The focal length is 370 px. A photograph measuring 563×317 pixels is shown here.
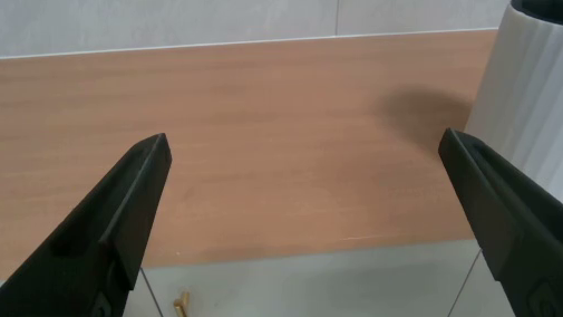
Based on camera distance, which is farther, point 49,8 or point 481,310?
point 49,8

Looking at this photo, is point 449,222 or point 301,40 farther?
point 301,40

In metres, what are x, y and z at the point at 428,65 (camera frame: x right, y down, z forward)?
(0.292, -0.185, 0.720)

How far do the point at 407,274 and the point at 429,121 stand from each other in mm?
243

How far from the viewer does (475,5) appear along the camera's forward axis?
2.796ft

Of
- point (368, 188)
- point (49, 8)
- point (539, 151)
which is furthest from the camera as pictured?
point (49, 8)

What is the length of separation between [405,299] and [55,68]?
78.0 cm

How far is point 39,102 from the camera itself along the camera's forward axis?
0.630 meters

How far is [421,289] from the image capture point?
0.458 meters

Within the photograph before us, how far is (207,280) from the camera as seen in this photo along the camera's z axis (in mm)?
387

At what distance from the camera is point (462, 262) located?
0.427m

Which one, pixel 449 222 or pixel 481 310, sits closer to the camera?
pixel 449 222

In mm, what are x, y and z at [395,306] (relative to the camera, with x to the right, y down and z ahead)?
(151, 196, 481)

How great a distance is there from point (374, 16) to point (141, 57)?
0.533 m

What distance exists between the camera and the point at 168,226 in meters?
0.391

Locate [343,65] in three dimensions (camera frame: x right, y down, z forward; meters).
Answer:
(0.125, -0.186, 0.729)

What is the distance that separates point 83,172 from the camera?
0.468 m

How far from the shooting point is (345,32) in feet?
2.820

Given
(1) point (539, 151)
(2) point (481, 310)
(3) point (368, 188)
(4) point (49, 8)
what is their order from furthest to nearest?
(4) point (49, 8) > (2) point (481, 310) > (3) point (368, 188) > (1) point (539, 151)

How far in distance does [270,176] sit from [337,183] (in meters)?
0.083

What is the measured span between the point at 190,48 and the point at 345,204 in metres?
0.575

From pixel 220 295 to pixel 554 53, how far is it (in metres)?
0.407

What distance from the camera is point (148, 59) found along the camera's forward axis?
2.542ft
